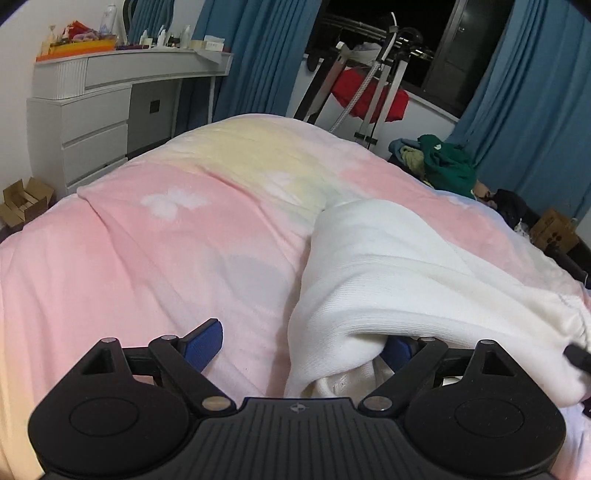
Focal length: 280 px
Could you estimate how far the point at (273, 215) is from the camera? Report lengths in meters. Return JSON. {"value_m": 0.344}
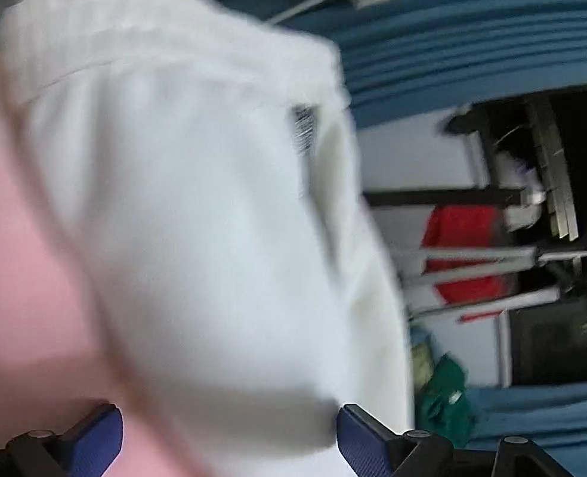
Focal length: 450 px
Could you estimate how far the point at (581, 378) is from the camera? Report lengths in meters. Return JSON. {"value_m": 1.676}
